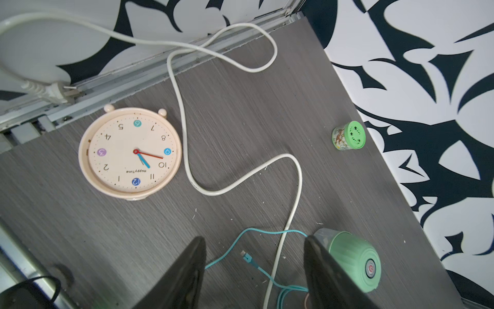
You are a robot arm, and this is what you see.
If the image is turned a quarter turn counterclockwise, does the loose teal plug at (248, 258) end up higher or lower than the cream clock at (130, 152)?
Higher.
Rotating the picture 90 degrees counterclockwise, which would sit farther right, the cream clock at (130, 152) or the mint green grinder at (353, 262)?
The mint green grinder.
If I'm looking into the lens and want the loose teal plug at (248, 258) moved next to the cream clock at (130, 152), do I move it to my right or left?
Right.
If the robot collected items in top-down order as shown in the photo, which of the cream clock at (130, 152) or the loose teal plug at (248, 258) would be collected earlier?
The cream clock.
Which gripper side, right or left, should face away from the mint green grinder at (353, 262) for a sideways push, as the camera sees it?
Left.
